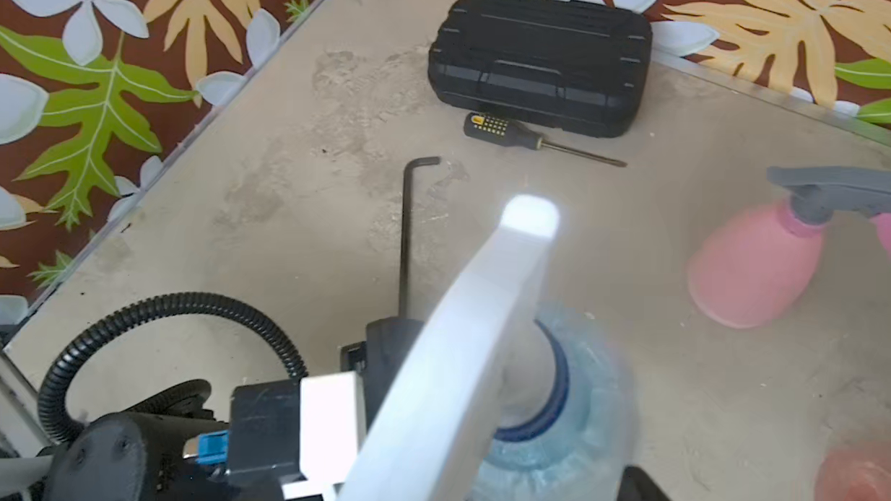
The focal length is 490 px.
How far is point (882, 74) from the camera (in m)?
0.51
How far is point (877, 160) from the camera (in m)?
0.51
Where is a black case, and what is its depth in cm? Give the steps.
Pixel: (546, 63)
Edge pixels: (438, 36), (644, 81)
Apparent size = sqrt((644 - 438)^2 + (81 - 36)^2) = 211 px
Physical size: about 24.1 cm
Depth = focal length * physical size / apparent size = 490 * 24.1 / 211 = 56.0 cm
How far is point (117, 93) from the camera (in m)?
0.62
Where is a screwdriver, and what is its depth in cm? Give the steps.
Pixel: (489, 128)
Edge pixels: (464, 122), (625, 162)
Apparent size = sqrt((625 - 464)^2 + (162 - 122)^2) = 166 px
Physical size: about 19.0 cm
Depth = focal length * physical size / apparent size = 490 * 19.0 / 166 = 56.1 cm
